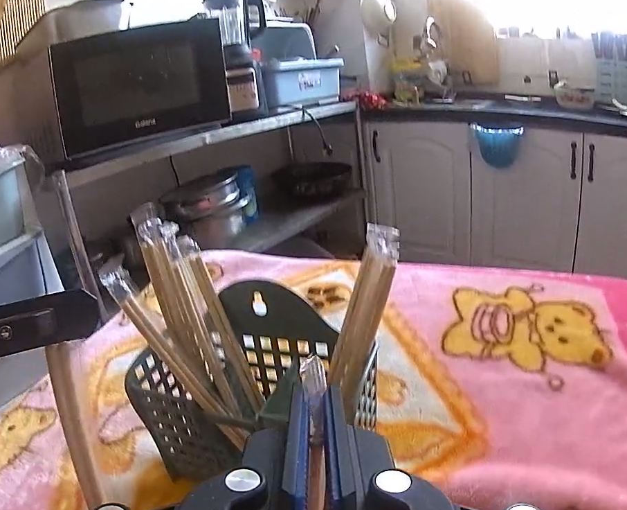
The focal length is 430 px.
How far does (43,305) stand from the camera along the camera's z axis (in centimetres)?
13.5

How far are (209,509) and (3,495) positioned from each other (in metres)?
0.422

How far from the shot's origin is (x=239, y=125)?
3.656 ft

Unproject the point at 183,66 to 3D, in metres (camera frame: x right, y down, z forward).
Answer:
(-0.290, -0.426, 0.857)

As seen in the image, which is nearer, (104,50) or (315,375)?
(315,375)

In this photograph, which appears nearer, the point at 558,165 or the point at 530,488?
the point at 530,488

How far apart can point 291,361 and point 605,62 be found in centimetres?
191.3

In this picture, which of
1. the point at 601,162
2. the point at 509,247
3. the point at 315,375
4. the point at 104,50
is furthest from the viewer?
the point at 509,247

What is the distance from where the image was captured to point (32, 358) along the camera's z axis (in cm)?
76.3

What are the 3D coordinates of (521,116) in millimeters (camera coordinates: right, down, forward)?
(698, -480, 1264)

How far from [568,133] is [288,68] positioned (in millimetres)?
954

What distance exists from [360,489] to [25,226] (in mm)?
917

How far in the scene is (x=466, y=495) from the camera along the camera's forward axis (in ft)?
0.878

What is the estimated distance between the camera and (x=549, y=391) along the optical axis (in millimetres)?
361

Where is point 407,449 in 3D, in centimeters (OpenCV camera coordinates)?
(8.1, 16.5, 33.1)

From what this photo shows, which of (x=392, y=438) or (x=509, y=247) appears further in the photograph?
(x=509, y=247)

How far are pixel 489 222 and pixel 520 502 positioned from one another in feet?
4.489

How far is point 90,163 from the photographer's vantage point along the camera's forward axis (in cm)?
80.7

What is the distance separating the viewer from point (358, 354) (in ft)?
0.896

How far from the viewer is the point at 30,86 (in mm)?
790

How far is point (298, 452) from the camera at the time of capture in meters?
0.086

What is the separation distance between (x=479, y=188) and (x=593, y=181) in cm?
42.5

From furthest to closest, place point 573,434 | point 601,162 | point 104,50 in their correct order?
point 601,162 > point 104,50 > point 573,434
